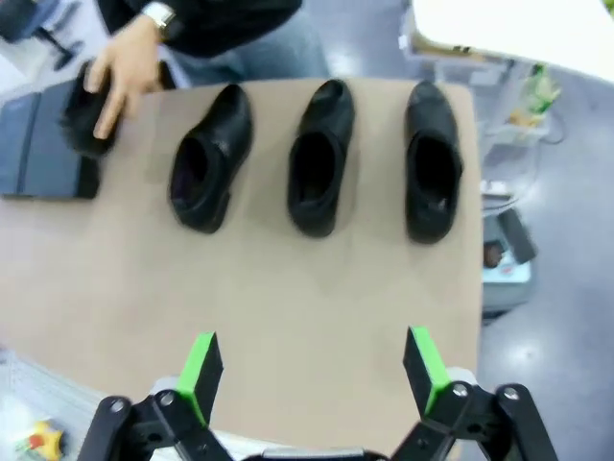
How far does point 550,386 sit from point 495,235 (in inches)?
32.59

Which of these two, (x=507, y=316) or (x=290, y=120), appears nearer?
(x=290, y=120)

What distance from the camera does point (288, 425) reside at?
437 millimetres

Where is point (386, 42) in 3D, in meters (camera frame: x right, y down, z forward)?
(0.464, -1.136, 1.772)

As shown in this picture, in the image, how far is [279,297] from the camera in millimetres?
490

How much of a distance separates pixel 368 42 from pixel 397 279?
1.80 meters

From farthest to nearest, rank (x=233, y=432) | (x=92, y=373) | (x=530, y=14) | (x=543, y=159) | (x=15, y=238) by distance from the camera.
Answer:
(x=543, y=159) > (x=15, y=238) > (x=530, y=14) > (x=92, y=373) > (x=233, y=432)

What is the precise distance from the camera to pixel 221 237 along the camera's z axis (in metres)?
0.53

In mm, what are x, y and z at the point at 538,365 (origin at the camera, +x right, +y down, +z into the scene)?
(960, 529, 1141)

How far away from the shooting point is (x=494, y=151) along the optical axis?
4.662 ft

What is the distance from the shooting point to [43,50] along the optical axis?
2471mm

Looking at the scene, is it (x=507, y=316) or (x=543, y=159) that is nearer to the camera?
(x=507, y=316)

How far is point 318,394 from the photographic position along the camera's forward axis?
0.44 meters

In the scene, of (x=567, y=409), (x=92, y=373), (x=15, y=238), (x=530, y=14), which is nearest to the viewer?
(x=92, y=373)

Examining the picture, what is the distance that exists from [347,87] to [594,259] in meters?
1.46

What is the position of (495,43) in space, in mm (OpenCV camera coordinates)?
(378, -387, 545)

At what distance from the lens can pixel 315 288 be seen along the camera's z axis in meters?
0.48

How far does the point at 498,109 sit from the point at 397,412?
2.822ft

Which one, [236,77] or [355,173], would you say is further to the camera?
[236,77]

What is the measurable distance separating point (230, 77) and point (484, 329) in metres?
1.26

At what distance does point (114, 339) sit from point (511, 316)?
137.1cm

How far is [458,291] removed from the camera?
449 millimetres

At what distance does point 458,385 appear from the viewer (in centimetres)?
9.5
